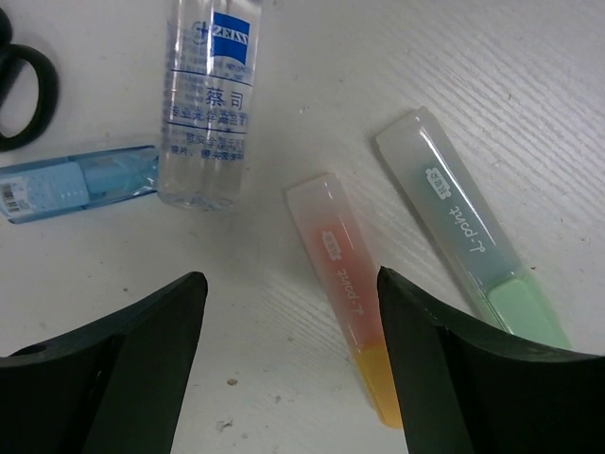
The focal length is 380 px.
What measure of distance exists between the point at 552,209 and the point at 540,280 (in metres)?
0.030

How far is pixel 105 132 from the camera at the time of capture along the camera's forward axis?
164mm

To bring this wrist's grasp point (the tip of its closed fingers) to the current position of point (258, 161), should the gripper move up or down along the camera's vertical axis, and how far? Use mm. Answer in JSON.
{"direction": "up", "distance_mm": 48}

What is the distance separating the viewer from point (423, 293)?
0.113 meters

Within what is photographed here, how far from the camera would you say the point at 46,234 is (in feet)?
0.594

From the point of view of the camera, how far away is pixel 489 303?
0.477 ft

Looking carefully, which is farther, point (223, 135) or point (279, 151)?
point (279, 151)

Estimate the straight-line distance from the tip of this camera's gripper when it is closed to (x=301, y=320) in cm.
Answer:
3.3

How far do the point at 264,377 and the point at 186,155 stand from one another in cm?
11.4

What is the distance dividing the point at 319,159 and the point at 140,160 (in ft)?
0.245

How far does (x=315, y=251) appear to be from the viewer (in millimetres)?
157

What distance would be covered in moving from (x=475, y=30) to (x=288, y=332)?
0.145m

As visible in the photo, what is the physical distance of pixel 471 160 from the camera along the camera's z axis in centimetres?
14.5

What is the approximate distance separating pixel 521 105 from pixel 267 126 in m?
0.097

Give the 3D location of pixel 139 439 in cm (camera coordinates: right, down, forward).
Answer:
(-4.0, 5.1, 9.0)

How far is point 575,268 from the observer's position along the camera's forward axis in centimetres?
14.9

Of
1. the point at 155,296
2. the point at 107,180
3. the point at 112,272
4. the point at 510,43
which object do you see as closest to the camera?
the point at 155,296

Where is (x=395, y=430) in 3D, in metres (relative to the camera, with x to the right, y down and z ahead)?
(0.044, 0.098, 0.180)

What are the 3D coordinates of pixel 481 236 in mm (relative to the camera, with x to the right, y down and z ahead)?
(67, 3, 141)

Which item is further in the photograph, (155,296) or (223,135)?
(223,135)

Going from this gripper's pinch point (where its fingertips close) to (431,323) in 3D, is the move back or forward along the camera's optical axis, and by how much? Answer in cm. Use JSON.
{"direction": "back", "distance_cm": 6.0}

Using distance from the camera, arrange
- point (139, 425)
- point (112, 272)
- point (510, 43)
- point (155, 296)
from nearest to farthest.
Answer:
point (139, 425), point (155, 296), point (510, 43), point (112, 272)

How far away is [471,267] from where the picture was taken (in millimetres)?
144

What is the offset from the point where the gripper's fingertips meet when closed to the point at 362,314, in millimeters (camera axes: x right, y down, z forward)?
(29, 16, 6)

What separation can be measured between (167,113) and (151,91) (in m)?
0.035

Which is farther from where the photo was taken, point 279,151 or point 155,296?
point 279,151

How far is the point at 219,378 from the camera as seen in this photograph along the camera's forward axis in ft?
0.616
